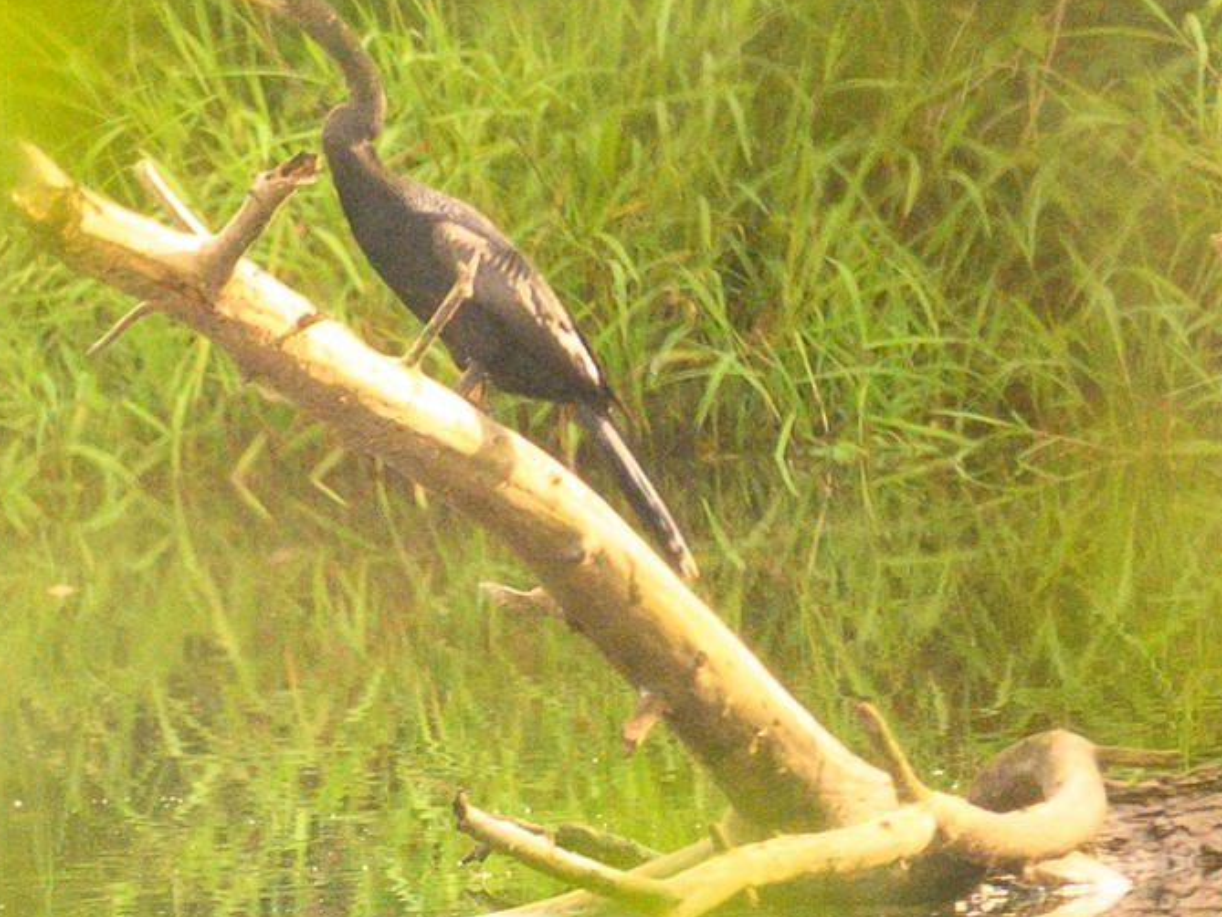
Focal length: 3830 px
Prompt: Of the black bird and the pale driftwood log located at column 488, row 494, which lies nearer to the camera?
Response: pale driftwood log

